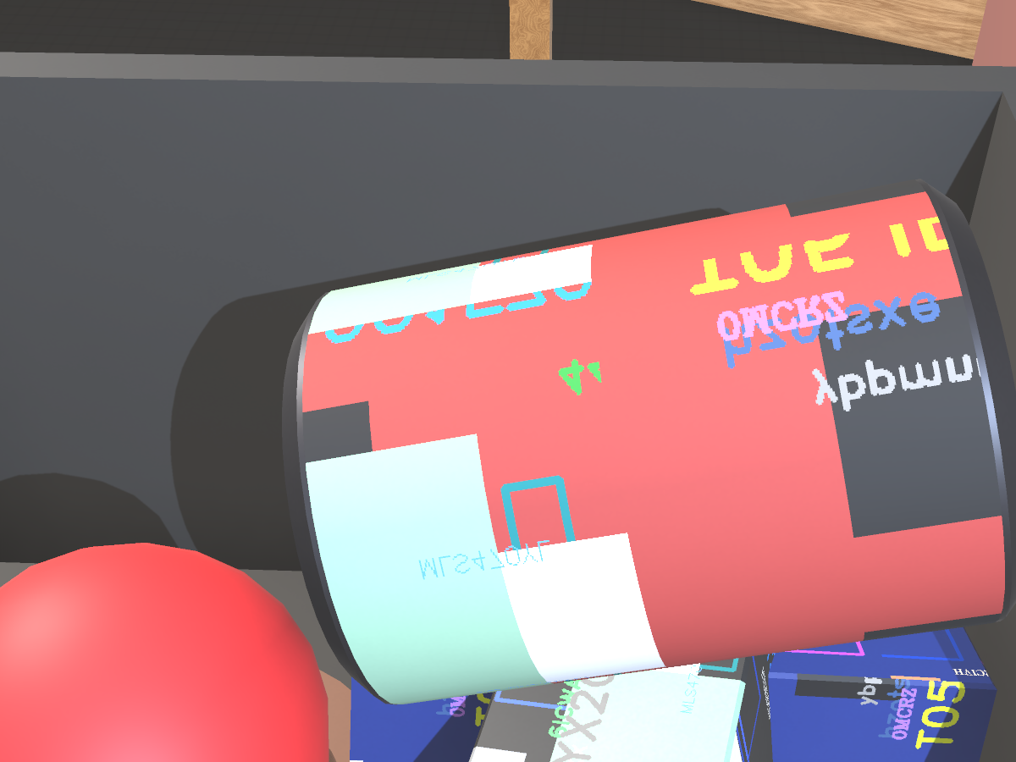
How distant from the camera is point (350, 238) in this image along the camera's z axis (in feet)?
1.120

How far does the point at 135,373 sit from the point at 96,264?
0.119ft

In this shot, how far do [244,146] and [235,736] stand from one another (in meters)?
0.175

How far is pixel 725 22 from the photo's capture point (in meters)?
2.728

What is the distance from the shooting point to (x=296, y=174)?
0.330 m

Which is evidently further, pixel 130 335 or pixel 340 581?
pixel 130 335

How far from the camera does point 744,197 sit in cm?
32.8

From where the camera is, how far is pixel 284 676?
196mm

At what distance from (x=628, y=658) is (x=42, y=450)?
0.758 ft

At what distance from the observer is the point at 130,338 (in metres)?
0.366

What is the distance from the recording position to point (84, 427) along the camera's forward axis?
1.273 ft

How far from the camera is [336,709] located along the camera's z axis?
0.357 meters

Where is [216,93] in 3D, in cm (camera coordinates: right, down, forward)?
(-6.6, -6.5, 31.7)

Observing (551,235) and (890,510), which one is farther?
(551,235)

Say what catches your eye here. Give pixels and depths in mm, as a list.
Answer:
- can [657,449]: 203 mm

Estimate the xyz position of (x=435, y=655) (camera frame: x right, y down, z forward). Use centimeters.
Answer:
(-1.1, 4.3, 22.0)

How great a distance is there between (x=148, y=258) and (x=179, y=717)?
188 mm

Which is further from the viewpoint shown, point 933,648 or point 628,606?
point 933,648
